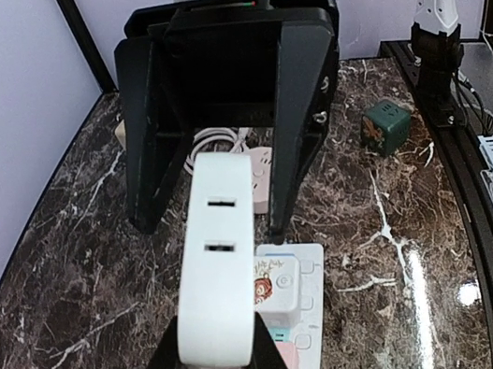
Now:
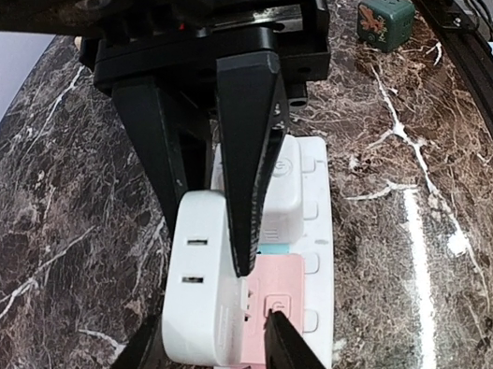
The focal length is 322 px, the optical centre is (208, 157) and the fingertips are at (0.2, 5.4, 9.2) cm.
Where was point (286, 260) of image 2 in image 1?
[284, 345]
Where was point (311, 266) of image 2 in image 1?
[305, 344]
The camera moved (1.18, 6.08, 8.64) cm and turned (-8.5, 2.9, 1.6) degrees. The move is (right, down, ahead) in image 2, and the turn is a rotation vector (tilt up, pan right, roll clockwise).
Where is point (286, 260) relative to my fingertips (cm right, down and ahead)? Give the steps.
Match in image 1: (284, 345)
Lens distortion: too large to triangulate
Estimated depth ≈ 15.9 cm
Right of the camera ≈ 4.1 cm
Down from the camera ≈ 5.4 cm
Offset = (right, down, depth) - fingertips = (4.1, 5.4, 15.9) - (0.2, 5.4, 9.2) = (3.9, 0.0, 6.7) cm
Would the fingertips close on that exact spot? no
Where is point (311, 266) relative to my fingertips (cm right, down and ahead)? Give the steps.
Match in image 1: (305, 344)
Lens distortion: too large to triangulate
Estimated depth ≈ 20.9 cm
Right of the camera ≈ 7.3 cm
Down from the camera ≈ 7.7 cm
Offset = (right, down, depth) - fingertips = (7.3, 7.7, 20.9) - (0.2, 5.4, 9.2) = (7.1, 2.3, 11.7) cm
Would the fingertips close on that exact spot? no
